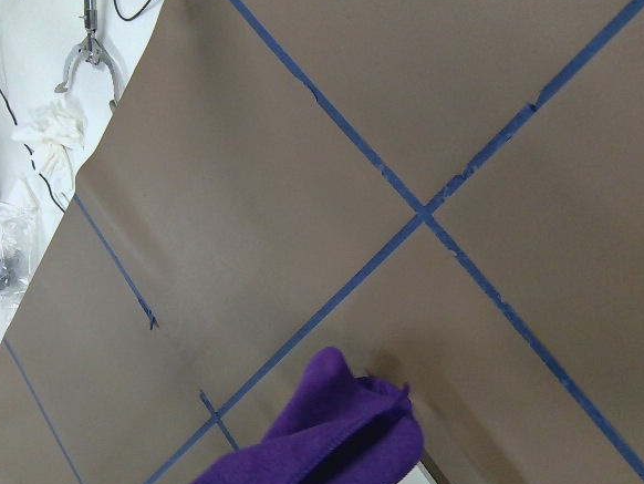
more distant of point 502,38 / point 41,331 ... point 41,331
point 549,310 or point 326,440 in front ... point 326,440
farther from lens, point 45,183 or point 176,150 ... point 45,183
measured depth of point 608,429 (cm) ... 41
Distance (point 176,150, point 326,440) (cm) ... 43
